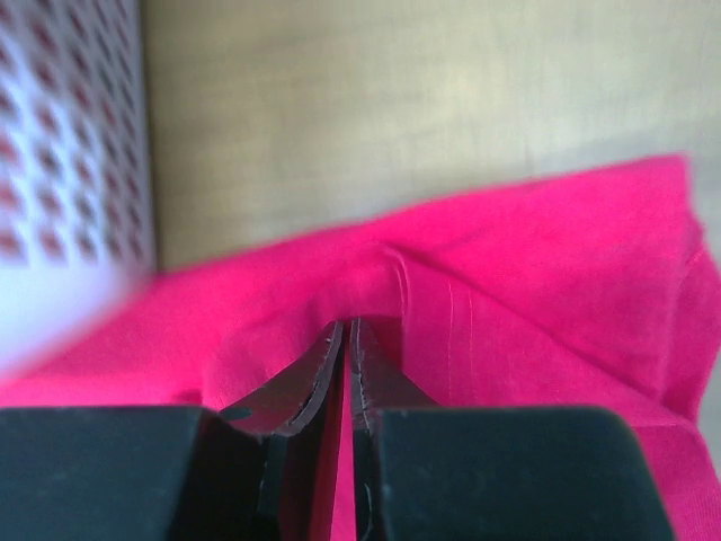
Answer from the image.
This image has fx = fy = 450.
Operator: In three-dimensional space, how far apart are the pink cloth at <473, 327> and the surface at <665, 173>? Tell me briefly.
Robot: Roughly 7.3 centimetres in a straight line.
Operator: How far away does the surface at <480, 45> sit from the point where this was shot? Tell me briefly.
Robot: About 14.6 centimetres.
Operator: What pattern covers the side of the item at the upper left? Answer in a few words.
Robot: Rows of small holes
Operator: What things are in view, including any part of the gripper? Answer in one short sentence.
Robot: A pink cloth, part of a white container-like object and two dark gripper fingers are in view over a tan-grey surface.
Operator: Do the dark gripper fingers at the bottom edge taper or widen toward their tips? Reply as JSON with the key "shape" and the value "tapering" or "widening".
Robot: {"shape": "tapering"}
